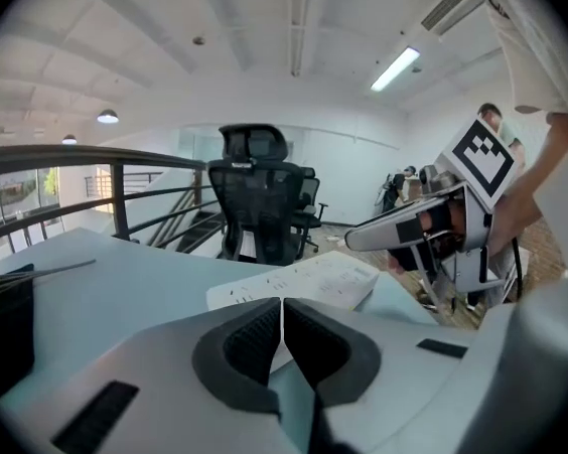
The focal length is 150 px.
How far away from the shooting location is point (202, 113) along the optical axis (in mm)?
2846

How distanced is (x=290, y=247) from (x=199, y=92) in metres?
4.342

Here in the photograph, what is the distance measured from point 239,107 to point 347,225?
384.6 centimetres

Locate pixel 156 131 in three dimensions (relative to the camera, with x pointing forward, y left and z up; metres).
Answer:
(2.906, 3.405, 2.557)

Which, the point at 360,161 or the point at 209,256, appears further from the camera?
the point at 360,161

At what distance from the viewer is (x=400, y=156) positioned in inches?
121.59

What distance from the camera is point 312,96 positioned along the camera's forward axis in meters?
2.722

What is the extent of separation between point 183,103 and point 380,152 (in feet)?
16.433

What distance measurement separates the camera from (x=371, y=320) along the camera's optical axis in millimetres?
65

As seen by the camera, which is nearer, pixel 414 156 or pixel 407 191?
pixel 414 156

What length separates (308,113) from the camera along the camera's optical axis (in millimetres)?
2869

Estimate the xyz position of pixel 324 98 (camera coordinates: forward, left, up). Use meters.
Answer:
(2.726, -0.930, 2.888)

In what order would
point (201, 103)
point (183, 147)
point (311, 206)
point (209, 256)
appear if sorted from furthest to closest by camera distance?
1. point (183, 147)
2. point (201, 103)
3. point (209, 256)
4. point (311, 206)

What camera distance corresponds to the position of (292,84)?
262.9 centimetres

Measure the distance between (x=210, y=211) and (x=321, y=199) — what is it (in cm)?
269.6

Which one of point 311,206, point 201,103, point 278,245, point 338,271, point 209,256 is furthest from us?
point 201,103

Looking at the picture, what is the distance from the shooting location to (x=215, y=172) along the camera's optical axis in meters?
0.715

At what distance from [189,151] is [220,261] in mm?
5536

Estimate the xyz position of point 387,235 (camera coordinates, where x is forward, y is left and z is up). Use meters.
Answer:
(0.129, -0.098, -0.008)

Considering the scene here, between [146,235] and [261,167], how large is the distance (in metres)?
2.626

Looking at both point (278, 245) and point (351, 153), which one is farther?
point (351, 153)

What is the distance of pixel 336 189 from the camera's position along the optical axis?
3.409m

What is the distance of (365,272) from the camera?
191mm
